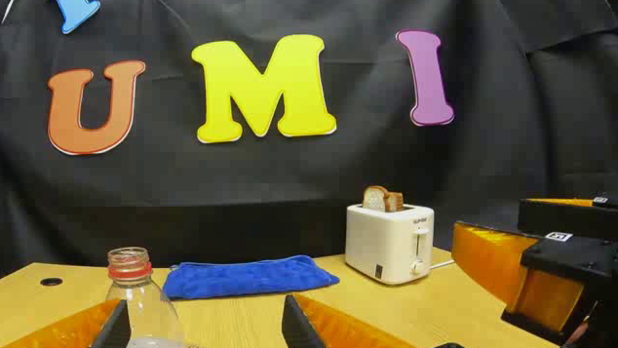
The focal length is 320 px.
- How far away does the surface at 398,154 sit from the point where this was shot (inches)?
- It's 33.4 inches away.
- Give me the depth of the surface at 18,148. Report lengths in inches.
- 22.4 inches.
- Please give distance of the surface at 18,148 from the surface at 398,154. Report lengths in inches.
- My estimate is 41.9 inches.
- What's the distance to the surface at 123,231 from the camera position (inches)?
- 25.3 inches or so.
